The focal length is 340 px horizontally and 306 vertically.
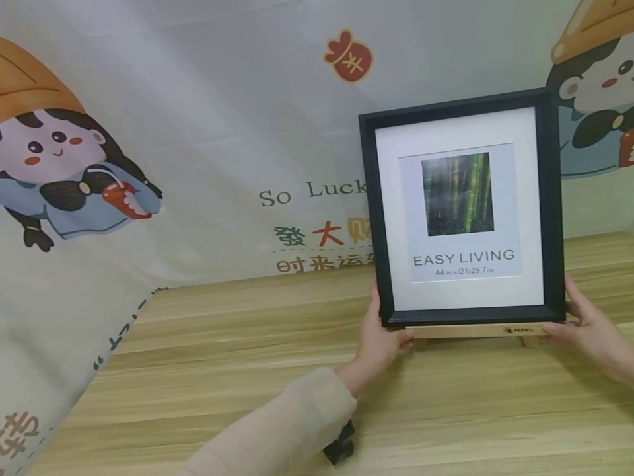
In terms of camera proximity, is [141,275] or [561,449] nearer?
[561,449]

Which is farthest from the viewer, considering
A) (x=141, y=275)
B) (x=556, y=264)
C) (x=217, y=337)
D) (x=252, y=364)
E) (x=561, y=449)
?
(x=141, y=275)

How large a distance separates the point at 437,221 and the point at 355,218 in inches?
7.05

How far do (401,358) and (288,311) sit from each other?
0.770 feet

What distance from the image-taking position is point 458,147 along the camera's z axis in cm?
44.3

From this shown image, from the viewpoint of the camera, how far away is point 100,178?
1.975 feet

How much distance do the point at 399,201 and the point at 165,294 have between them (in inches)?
22.40

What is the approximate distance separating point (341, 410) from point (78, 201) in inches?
21.51

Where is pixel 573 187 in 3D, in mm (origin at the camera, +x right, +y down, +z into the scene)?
(516, -113, 661)

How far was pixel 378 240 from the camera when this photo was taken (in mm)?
475

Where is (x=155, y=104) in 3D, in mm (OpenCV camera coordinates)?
(-220, -203, 478)

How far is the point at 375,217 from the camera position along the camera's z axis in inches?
18.59

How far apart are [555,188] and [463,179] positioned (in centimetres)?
10.9

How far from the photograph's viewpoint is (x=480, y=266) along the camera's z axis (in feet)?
1.509

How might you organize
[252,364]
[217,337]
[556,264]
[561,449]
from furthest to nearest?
[217,337], [252,364], [556,264], [561,449]

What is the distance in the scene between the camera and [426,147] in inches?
17.77

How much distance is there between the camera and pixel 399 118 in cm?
45.1

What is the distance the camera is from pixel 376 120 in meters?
0.456

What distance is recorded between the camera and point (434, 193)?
0.458 meters

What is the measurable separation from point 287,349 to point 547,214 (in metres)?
0.443

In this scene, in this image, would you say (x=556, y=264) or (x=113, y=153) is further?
(x=113, y=153)

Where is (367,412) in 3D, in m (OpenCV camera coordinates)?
(0.066, 0.252, 0.443)

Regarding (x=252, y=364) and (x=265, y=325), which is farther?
(x=265, y=325)
